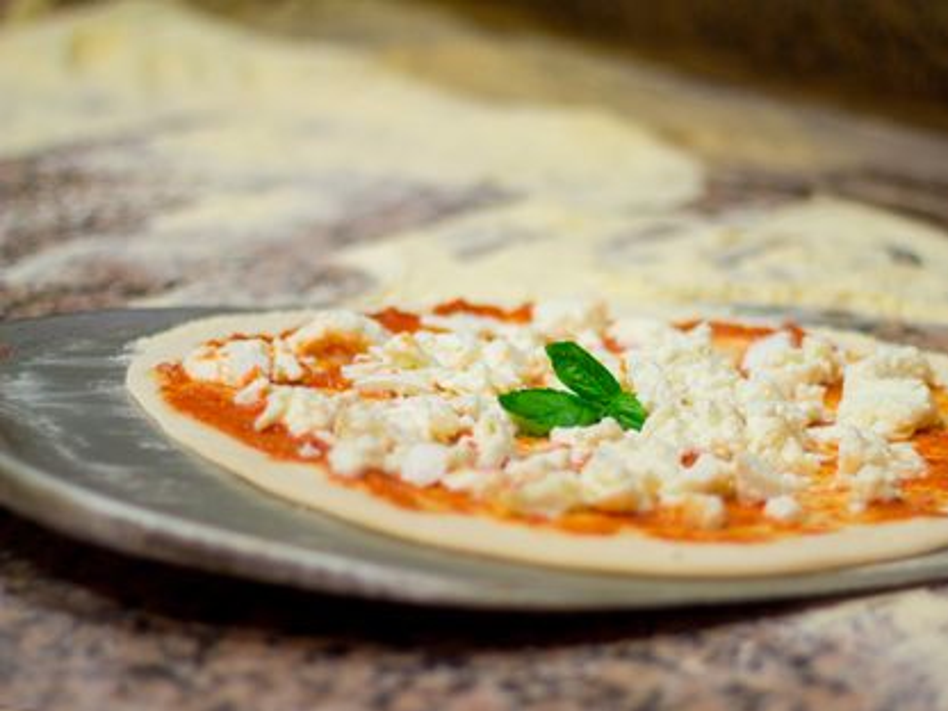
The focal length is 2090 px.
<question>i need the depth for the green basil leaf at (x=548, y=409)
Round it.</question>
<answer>~72 cm</answer>
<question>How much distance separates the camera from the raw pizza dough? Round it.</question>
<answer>~65 cm</answer>
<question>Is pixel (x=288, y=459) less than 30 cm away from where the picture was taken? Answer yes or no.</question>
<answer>no</answer>
